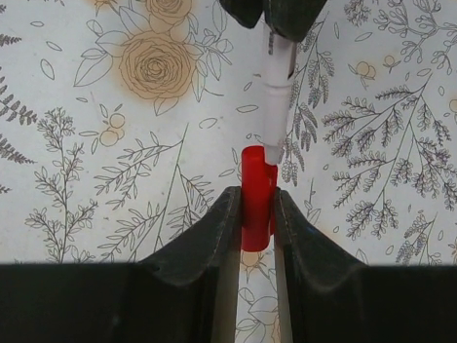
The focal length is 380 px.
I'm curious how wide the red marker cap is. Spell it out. One centimetre.
